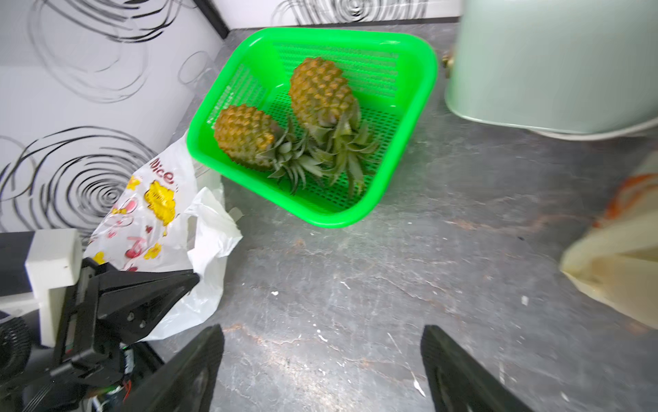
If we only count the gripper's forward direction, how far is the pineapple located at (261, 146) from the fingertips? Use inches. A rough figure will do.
About 12 in.
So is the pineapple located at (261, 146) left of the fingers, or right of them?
Left.
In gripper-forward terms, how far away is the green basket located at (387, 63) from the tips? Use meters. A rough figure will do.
About 0.33 m.
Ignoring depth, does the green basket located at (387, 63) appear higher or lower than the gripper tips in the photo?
Higher.
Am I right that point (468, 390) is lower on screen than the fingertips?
Yes.
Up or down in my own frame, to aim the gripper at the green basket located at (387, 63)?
Up.
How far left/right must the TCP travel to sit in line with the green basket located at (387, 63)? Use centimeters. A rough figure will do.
Right by 9 cm.
